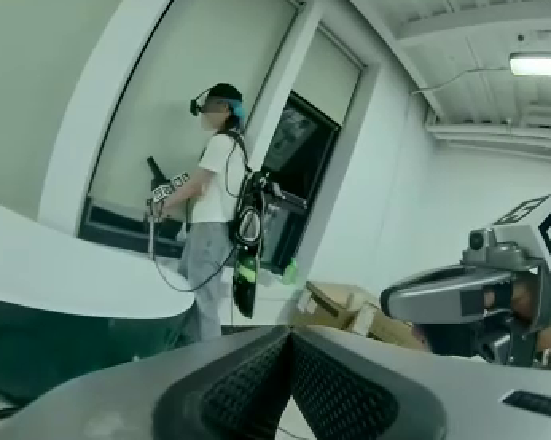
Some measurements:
Depth comparison of the point at column 419, row 62 and the point at column 467, row 188: the farther is the point at column 467, row 188.
Depth comparison of the point at column 293, row 7 and the point at column 459, row 131: the farther is the point at column 459, row 131.
The point at column 352, row 129 is at a depth of 1.90 metres.
The distance between the lens and the point at column 290, row 270 is 1.95 metres.
From where the picture was taken, the point at column 268, row 230 is about 2.01 metres away.
Measured in 3D, the distance from the point at column 459, row 131 to the point at column 293, row 7 is 2.03 metres.
